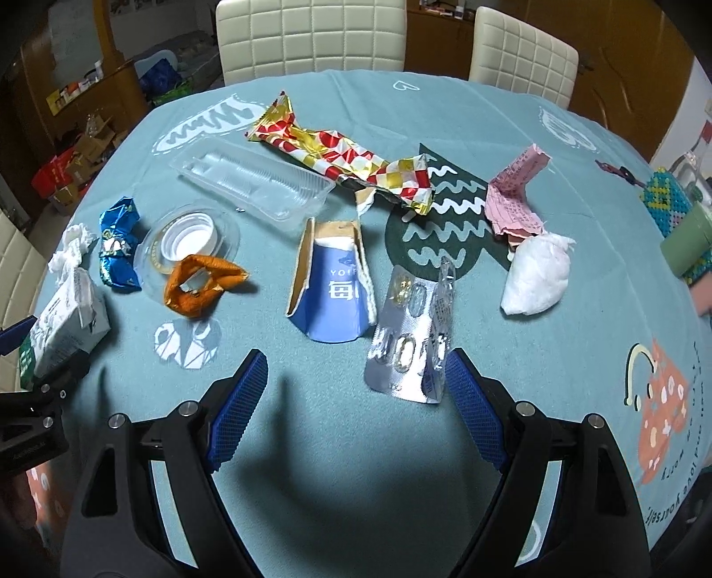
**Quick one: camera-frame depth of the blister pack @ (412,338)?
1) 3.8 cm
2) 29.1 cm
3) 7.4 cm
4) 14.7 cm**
4

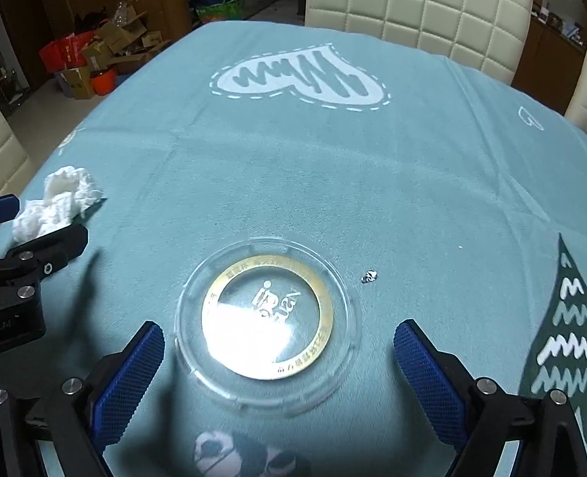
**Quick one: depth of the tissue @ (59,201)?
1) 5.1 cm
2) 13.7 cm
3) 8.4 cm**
2

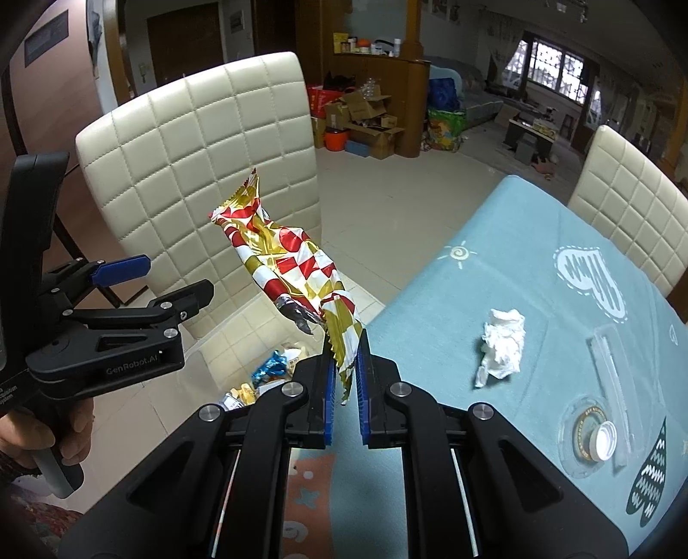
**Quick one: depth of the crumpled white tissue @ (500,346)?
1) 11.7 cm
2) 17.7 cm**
2

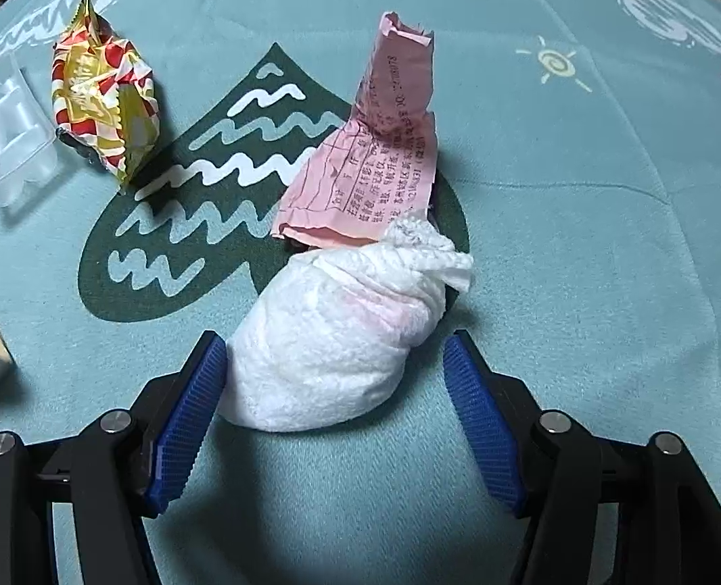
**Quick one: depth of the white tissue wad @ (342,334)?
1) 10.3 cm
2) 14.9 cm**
1

